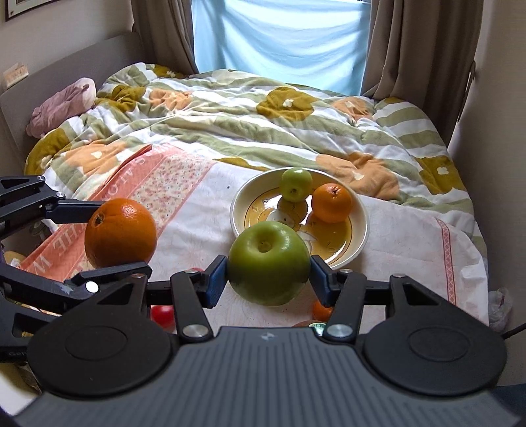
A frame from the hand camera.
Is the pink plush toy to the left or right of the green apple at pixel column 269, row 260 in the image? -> left
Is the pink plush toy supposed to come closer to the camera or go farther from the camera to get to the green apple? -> closer
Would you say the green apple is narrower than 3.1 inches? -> yes
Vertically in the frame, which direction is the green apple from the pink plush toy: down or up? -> down
